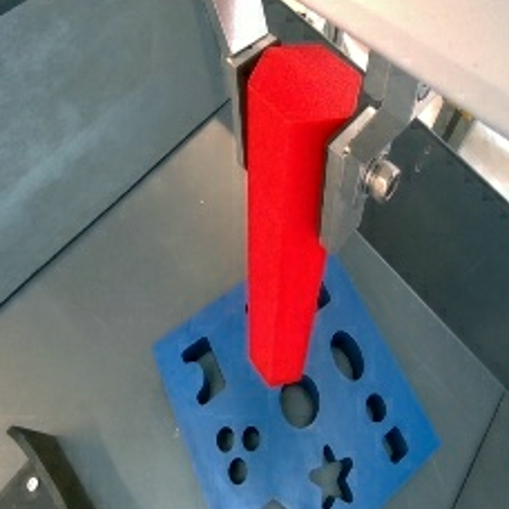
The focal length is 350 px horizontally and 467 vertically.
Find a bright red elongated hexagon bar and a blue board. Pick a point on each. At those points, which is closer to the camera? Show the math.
Bright red elongated hexagon bar: at (298, 99), depth ≈ 12.1 cm
Blue board: at (331, 447), depth ≈ 35.9 cm
Depths: 12.1 < 35.9
Closer: bright red elongated hexagon bar
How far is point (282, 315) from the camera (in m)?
0.18
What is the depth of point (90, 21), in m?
0.46
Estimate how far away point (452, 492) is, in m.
0.40
